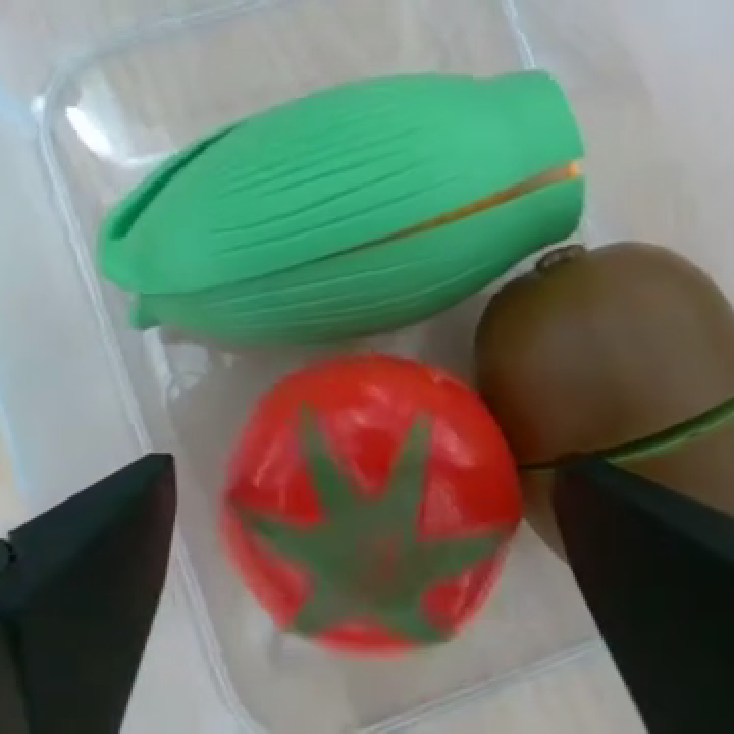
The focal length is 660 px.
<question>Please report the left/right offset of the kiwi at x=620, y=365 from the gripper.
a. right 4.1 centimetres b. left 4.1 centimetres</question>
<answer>a</answer>
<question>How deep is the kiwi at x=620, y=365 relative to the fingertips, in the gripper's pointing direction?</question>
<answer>0.6 centimetres.</answer>
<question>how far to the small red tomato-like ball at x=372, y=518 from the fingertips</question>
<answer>0.5 centimetres.</answer>
